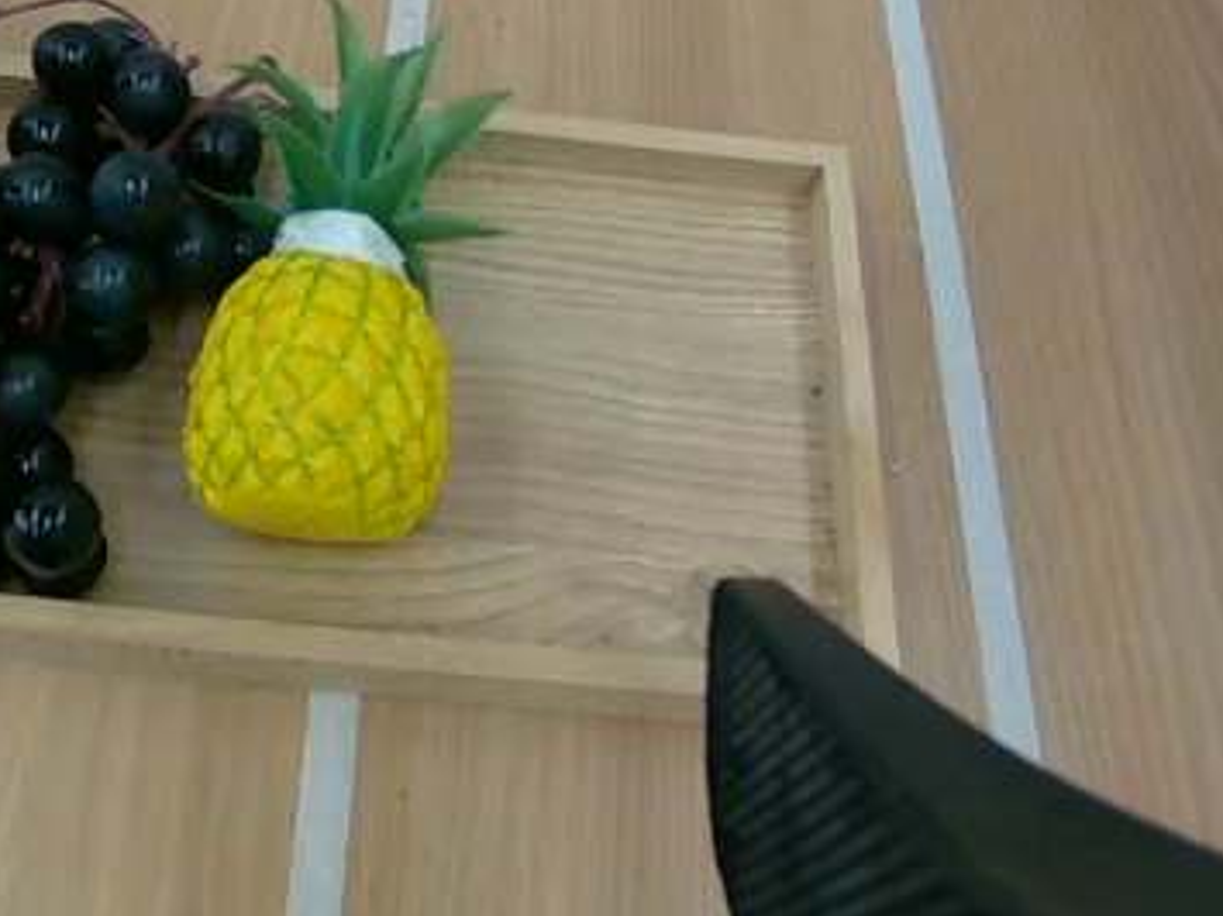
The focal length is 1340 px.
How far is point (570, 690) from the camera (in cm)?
30.2
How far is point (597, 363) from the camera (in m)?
0.356
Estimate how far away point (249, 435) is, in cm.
28.2
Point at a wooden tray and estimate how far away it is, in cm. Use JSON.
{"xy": [666, 401], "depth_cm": 35.3}
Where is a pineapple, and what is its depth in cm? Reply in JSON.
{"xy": [315, 435], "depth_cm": 27.9}
